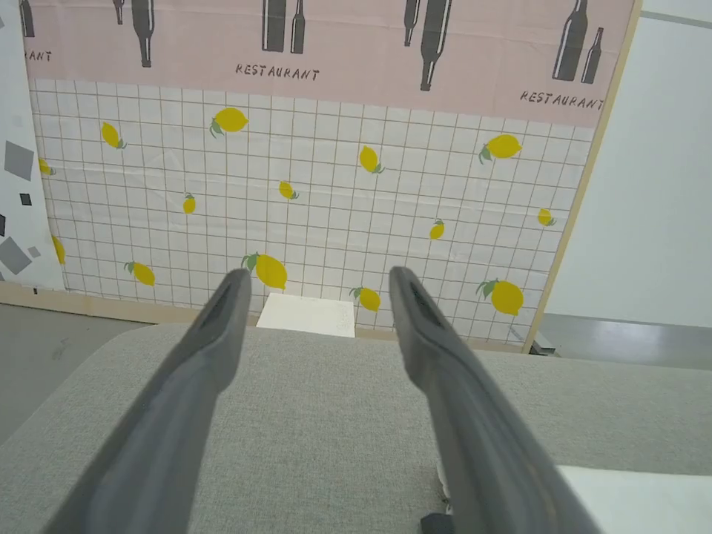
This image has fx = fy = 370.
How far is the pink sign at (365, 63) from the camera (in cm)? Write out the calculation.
Real size: about 124.2 cm
Opposite edges: (29, 63), (615, 63)
Size in pixels = 615 - 29 = 586 px
Distance from the camera = focal length * real size / size in pixels = 370 * 124.2 / 586 = 78.4 cm
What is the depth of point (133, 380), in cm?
34.3
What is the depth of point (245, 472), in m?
0.253
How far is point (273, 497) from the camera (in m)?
0.236
